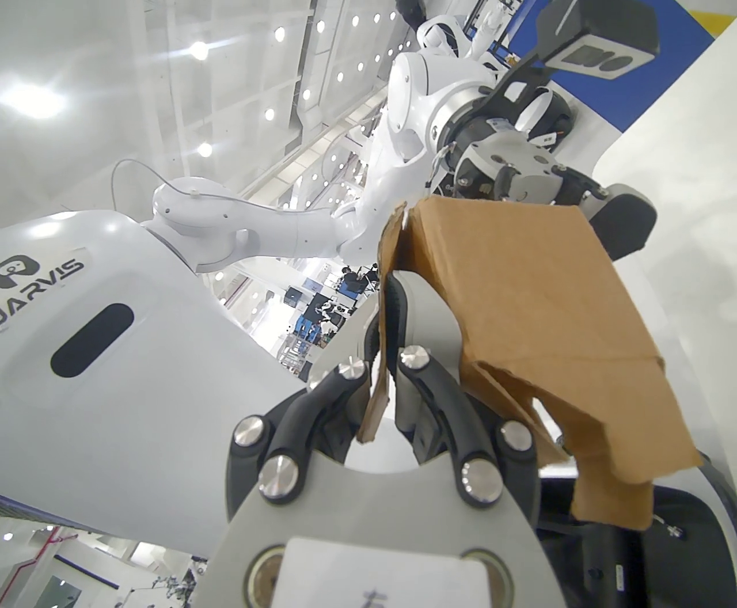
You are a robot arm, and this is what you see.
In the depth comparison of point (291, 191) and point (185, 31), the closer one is point (185, 31).
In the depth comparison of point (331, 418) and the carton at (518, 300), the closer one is point (331, 418).
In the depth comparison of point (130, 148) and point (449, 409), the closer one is point (449, 409).
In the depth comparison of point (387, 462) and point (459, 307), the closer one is point (459, 307).
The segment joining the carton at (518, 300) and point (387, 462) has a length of 31.9 centimetres.
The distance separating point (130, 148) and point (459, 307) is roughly 532.1 centimetres.
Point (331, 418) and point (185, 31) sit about 534.8 centimetres from each other.
